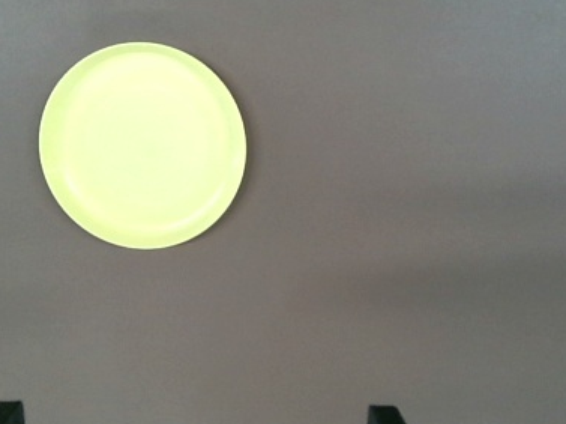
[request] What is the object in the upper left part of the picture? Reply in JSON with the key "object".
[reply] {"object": "plate"}
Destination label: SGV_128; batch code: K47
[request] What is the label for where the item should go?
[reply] SGV_128
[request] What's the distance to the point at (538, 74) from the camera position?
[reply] 53.5 cm
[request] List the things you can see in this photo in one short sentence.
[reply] There is a yellow-green plate on a plain grey surface, with two dark tips at the bottom edge.
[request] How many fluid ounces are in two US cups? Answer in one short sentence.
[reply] Two US cups hold 16 US fluid ounces.
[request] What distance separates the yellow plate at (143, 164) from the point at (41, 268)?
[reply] 14.5 cm
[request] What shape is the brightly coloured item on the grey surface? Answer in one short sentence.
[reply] It is round.
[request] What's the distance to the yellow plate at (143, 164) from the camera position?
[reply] 52.3 cm
